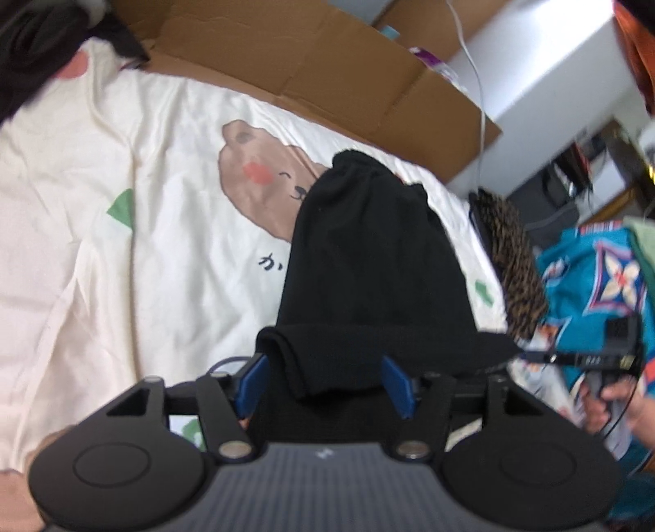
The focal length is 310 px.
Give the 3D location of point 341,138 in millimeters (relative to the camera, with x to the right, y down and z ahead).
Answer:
(29, -270, 498)

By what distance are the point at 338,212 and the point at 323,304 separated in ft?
0.391

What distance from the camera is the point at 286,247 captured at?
0.295m

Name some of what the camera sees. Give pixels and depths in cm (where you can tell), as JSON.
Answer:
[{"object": "white cable", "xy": [482, 112]}, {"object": "black Japanese character", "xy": [271, 262], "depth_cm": 27.6}]

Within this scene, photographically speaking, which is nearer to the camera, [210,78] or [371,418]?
[371,418]

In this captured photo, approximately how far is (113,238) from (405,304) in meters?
0.285

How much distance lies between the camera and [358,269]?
29.8 centimetres

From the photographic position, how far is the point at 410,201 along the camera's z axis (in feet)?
1.179

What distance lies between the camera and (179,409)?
84 mm

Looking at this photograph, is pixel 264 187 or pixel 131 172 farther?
pixel 264 187

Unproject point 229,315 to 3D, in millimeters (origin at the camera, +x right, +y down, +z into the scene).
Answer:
(-74, 21, 226)

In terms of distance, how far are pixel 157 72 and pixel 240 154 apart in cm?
29.8

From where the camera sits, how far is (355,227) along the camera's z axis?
0.325 meters

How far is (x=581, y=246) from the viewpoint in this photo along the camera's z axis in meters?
0.538

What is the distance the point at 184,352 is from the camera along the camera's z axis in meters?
0.191

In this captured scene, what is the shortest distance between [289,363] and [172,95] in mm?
363

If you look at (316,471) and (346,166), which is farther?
(346,166)

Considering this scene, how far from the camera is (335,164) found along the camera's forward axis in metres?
0.373
